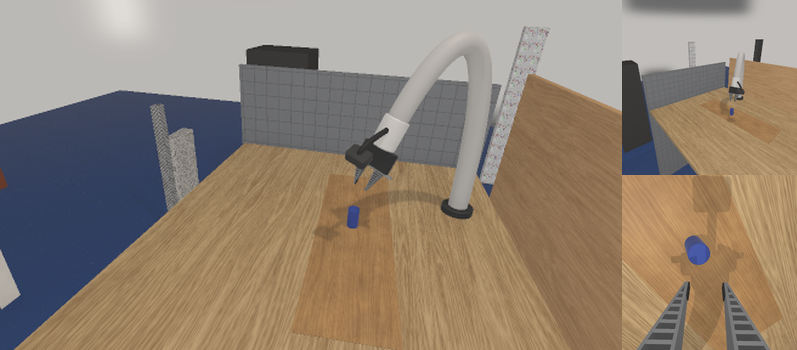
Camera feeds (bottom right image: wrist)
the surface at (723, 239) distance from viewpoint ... 9 in.
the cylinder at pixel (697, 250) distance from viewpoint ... 7 in.
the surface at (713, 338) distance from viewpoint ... 13 in.
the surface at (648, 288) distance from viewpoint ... 9 in.
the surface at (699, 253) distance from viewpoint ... 7 in.
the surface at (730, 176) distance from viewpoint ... 8 in.
